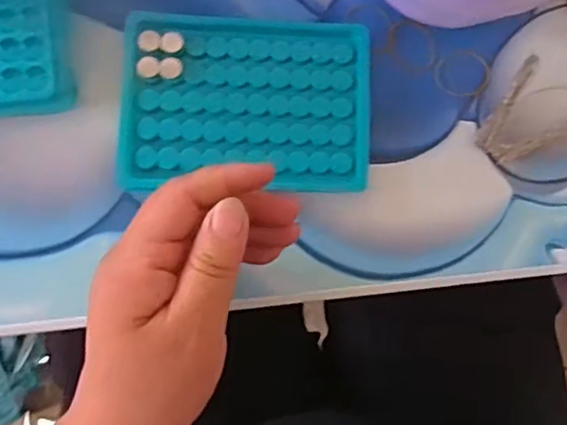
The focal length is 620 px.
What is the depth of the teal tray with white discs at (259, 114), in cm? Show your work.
Edge pixels: (120, 103), (370, 103)
Real span ≈ 13.9 cm
Span in pixels = 370 − 120 = 250 px
Distance = focal length × real span / span in pixels = 620 × 13.9 / 250 = 34.5 cm
